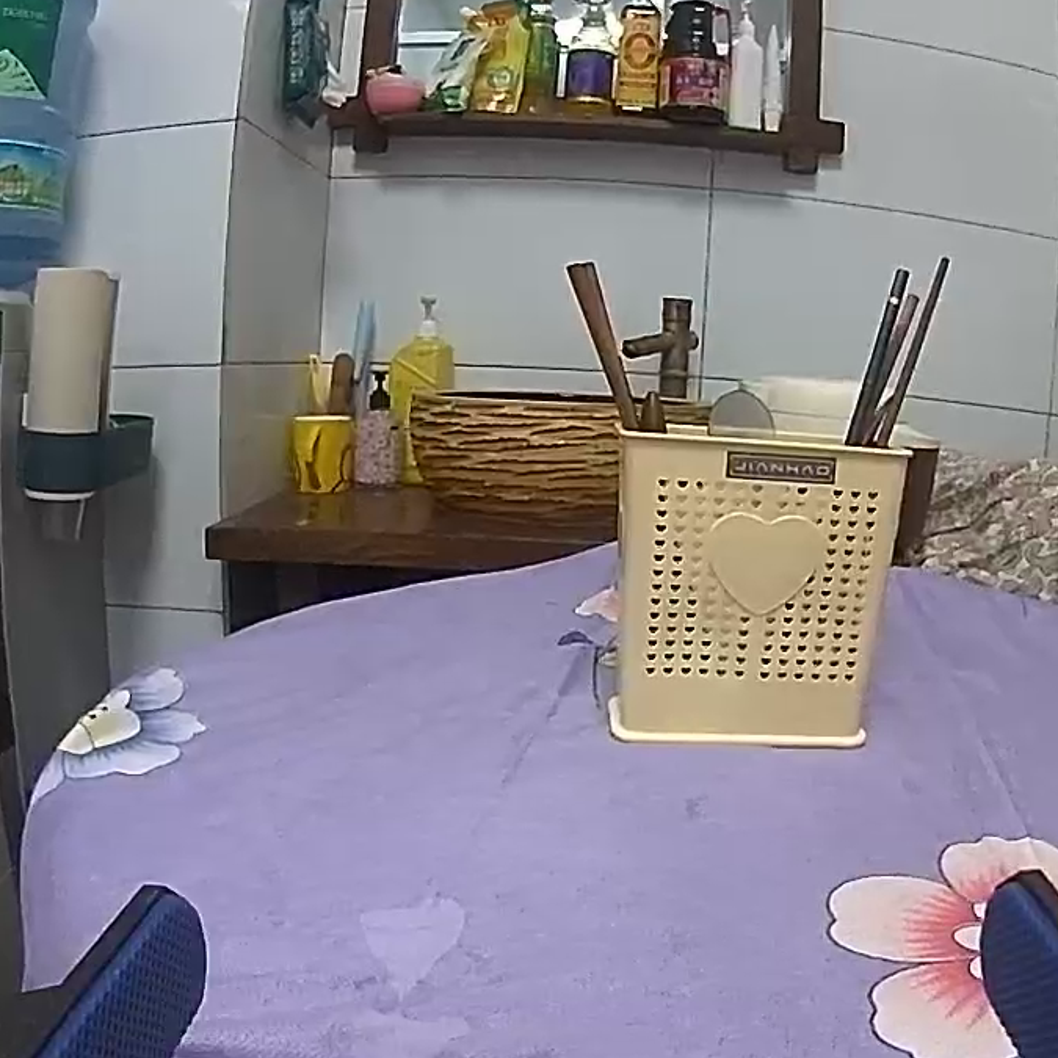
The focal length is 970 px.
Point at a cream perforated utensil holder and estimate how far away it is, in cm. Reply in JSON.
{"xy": [753, 546], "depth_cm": 45.5}
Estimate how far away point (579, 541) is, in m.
1.04
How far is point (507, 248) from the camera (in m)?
1.39
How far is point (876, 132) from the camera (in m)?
1.34
